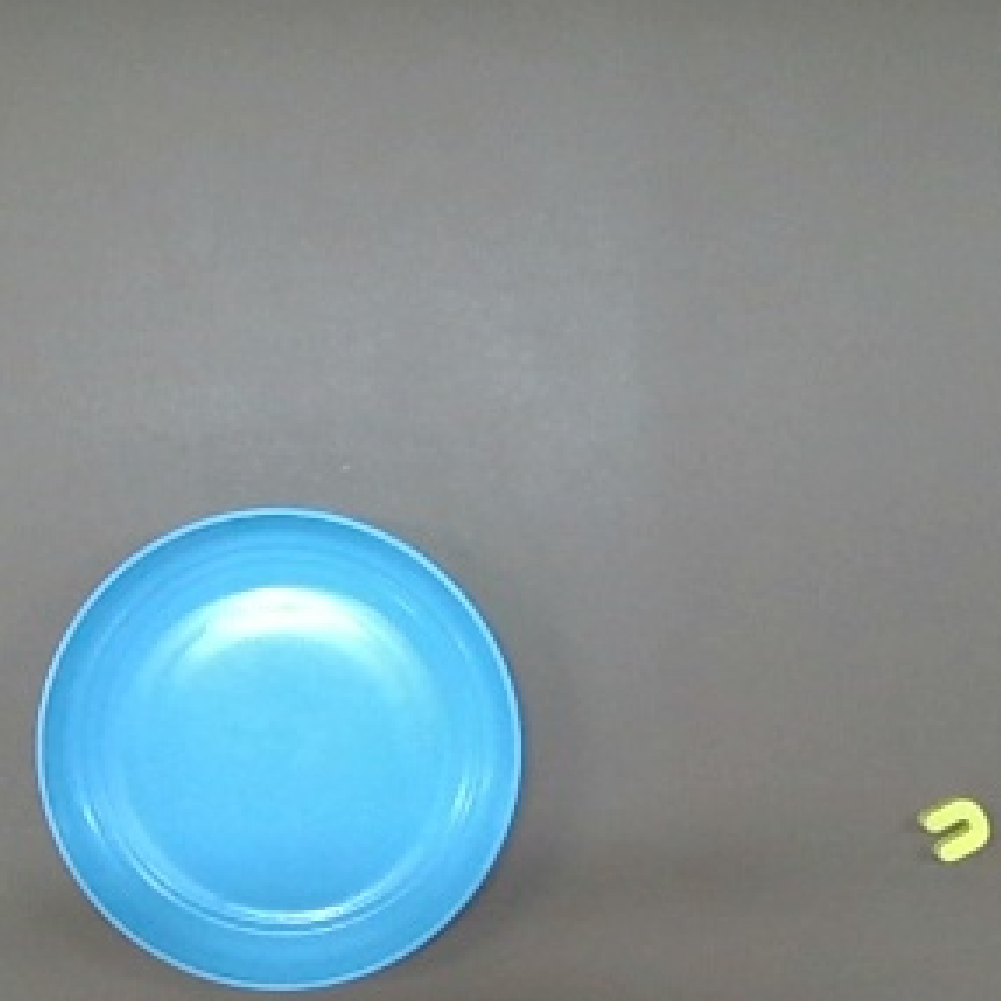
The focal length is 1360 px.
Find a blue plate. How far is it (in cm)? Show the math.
Position in the image: (278, 743)
Edges: (36, 749), (523, 749)
Span in pixels = 523 - 36 = 487 px
Actual span ≈ 19.9 cm
Depth = focal length * actual span / span in pixels = 1360 * 19.9 / 487 = 55.6 cm
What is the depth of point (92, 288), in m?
0.566
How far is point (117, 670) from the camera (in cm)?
56.8
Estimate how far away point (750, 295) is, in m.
0.561
